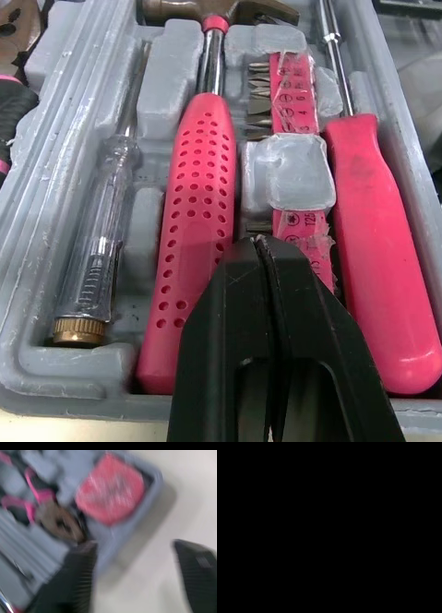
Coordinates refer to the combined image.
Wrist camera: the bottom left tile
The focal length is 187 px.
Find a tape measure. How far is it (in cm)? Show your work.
Pixel: (109, 495)
Endpoints: (92, 518), (130, 466)
Apparent size = √((130 − 92)² + (518 − 466)²) = 64 px
Actual size ≈ 5.5 cm
Depth = focal length × actual size ÷ apparent size = 187 × 5.5 ÷ 64 = 16.1 cm
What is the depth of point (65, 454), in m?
0.197
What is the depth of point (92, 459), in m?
0.183
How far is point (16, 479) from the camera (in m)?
0.205
